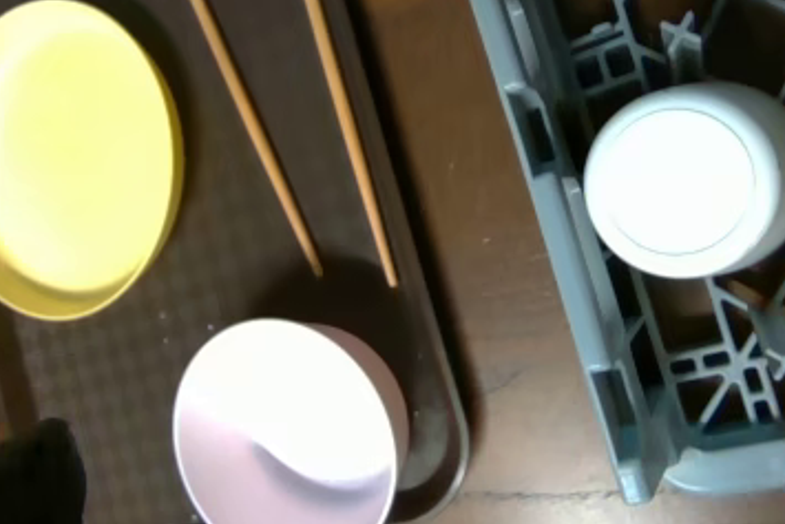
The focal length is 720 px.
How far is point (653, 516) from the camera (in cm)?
32.1
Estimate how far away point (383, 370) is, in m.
0.344
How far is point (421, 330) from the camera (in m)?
0.353
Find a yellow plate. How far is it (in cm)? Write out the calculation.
Pixel: (58, 133)
Edge pixels: (60, 1), (60, 319)
Span in the image = 319 - 1 = 318 px
True span: about 18.4 cm
Depth = focal length * true span / span in the image = 720 * 18.4 / 318 = 41.7 cm
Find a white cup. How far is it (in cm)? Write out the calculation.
Pixel: (702, 155)
Edge pixels: (685, 88), (711, 272)
Span in the image = sqrt((711 - 685)^2 + (272 - 88)^2) = 186 px
True span: about 5.5 cm
Depth = focal length * true span / span in the image = 720 * 5.5 / 186 = 21.3 cm
